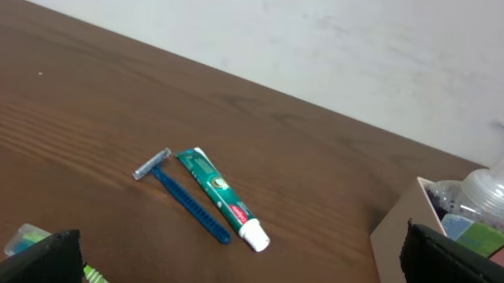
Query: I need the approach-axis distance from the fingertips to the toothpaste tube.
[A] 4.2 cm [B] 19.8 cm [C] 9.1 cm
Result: [B] 19.8 cm
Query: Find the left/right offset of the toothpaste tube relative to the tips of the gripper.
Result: left 1.6 cm
